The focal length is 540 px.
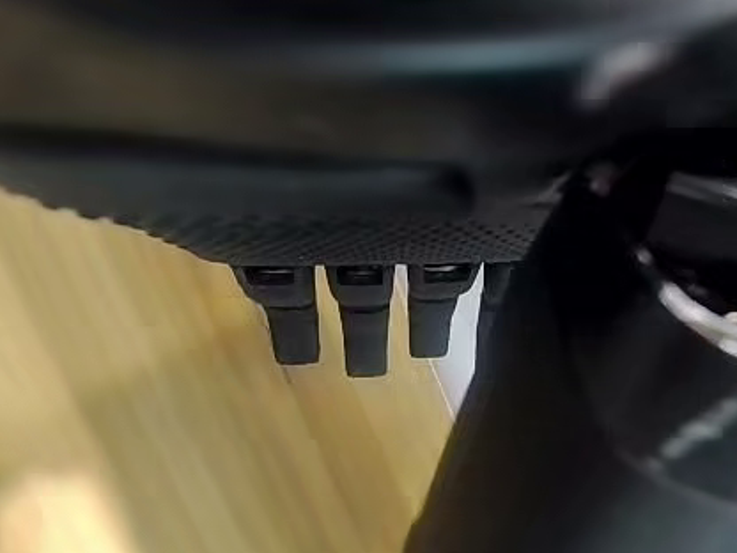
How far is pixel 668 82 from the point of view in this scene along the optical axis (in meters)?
0.053

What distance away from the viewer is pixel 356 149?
0.206 feet

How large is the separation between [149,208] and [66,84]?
1.9cm

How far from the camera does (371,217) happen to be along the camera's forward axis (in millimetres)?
73

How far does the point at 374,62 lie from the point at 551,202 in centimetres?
3.0

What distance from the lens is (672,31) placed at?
4.9 cm

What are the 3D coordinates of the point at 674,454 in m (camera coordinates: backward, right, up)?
(-0.051, 0.031, -0.018)

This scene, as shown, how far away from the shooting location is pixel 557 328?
2.38 inches

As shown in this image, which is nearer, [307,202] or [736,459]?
[736,459]

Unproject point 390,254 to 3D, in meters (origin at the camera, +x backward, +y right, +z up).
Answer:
(-0.093, 0.004, 0.004)

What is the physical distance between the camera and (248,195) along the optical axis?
0.070 m

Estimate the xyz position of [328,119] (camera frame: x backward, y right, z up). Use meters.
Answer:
(-0.060, -0.004, 0.017)

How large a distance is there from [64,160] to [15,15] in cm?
1.6

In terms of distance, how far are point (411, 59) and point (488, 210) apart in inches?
0.98

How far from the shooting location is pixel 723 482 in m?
0.050

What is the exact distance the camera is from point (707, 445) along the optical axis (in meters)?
0.050

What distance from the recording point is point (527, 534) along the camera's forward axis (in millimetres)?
62

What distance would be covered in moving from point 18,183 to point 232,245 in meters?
0.028
